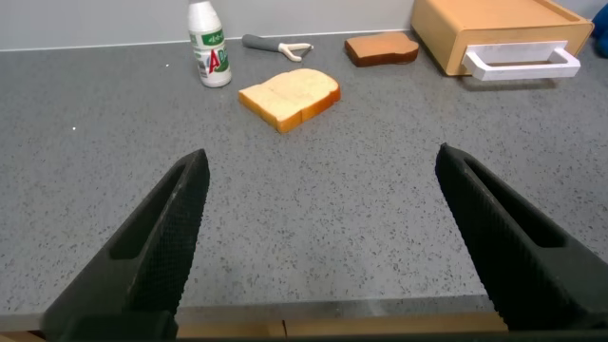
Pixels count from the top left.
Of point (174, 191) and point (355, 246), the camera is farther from point (355, 246).
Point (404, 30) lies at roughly 65 centimetres from the camera.
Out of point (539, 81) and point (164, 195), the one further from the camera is point (539, 81).
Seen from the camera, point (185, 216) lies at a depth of 10 centimetres.
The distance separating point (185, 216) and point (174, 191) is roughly 1 centimetre.
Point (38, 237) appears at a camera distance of 31 centimetres.
